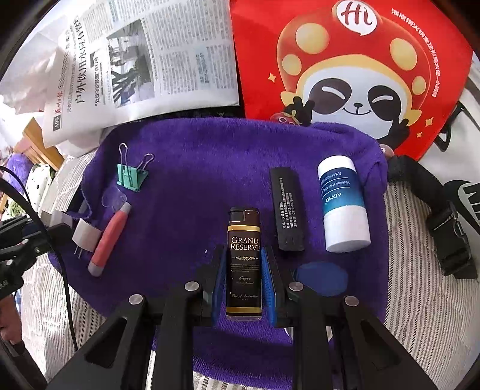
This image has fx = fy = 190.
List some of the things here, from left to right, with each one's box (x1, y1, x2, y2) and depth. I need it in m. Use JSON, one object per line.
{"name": "purple towel", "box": [62, 118, 388, 389], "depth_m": 0.189}
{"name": "pink utility knife", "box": [88, 202, 131, 277], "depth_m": 0.153}
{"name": "green binder clip", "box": [117, 143, 154, 192], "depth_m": 0.181}
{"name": "white blue bottle", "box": [317, 155, 371, 253], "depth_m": 0.111}

